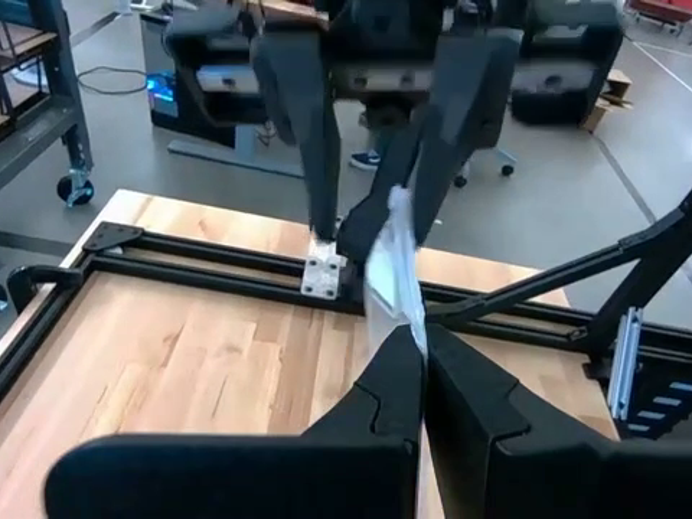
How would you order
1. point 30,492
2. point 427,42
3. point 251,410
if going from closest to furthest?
point 427,42 < point 30,492 < point 251,410

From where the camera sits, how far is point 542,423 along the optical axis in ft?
0.19

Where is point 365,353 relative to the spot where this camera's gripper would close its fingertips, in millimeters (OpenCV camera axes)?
(10, 105, 509)

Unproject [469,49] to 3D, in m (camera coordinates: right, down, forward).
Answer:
(0.045, -0.076, 0.167)

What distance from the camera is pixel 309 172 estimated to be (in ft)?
0.57

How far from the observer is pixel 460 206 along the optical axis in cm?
233.6

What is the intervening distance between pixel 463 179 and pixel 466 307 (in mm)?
1999

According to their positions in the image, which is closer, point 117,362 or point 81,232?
point 117,362

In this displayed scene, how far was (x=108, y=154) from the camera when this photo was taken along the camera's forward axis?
2122 mm

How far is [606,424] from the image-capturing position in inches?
23.56

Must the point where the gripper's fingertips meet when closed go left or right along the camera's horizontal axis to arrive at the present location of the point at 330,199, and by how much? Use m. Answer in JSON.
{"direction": "left", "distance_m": 0.022}

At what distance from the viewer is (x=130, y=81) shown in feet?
8.70

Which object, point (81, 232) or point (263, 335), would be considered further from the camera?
point (81, 232)

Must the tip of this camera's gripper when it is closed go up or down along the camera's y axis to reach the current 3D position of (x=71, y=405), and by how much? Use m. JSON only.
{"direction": "down", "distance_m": 0.135}

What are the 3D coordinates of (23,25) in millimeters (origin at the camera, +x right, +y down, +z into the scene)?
(-941, -686, 1413)

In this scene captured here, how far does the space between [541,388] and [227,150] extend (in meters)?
2.00

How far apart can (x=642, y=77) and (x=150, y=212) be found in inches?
214.97

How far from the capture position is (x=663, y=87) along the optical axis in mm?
4556

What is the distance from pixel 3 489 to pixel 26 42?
4.508 ft

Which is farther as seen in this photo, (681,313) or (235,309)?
(681,313)

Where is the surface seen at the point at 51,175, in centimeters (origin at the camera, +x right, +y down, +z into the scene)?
(-118.8, -34.1, 194.2)

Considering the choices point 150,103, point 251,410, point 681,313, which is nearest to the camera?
point 251,410

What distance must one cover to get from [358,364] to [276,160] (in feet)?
6.11

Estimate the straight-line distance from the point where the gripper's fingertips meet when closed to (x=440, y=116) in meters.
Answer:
0.10

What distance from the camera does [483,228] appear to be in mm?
2244

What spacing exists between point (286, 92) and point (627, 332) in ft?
2.03

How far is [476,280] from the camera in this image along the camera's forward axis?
761mm
